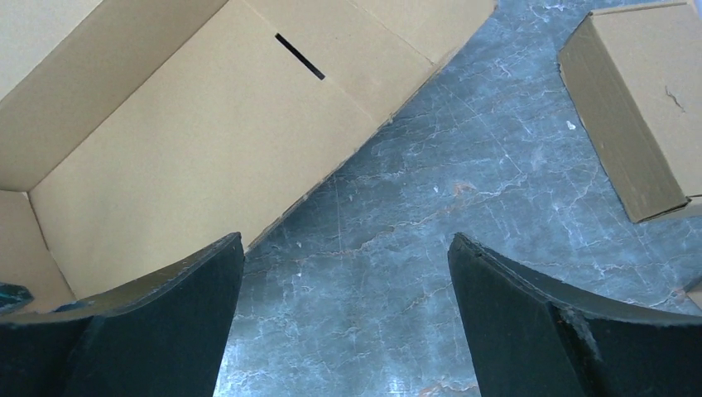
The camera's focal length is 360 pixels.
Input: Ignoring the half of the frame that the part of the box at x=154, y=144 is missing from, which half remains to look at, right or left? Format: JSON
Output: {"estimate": "left"}
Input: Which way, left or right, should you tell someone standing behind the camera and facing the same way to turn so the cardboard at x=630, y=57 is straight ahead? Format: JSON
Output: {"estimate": "right"}
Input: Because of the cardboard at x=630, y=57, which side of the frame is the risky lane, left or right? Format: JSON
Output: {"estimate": "right"}
